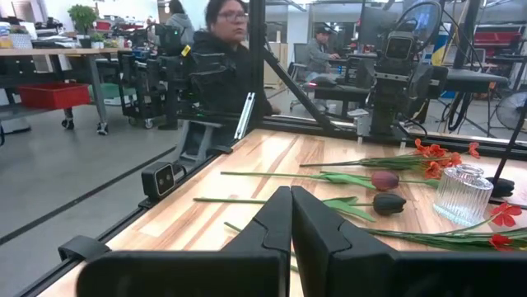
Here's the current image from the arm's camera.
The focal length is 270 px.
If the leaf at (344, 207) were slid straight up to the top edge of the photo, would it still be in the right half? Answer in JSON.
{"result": "yes"}

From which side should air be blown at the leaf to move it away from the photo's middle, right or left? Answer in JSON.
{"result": "left"}

